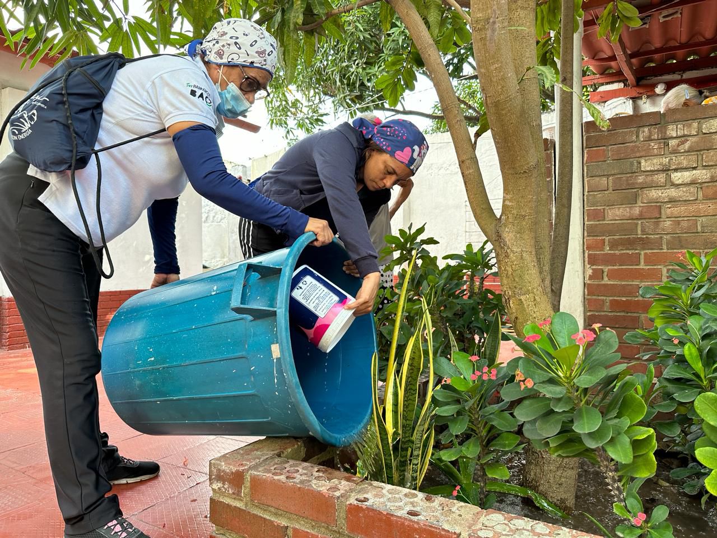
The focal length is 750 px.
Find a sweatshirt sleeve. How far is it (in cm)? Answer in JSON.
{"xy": [345, 199], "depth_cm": 214.8}
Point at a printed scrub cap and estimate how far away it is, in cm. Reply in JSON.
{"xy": [237, 45], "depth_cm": 207.8}
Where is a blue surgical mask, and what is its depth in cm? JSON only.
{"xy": [232, 100], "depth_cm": 213.1}
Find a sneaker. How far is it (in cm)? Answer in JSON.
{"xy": [133, 471], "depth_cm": 250.9}
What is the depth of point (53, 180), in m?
1.909
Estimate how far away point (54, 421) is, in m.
1.940
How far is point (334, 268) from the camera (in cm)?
233.0
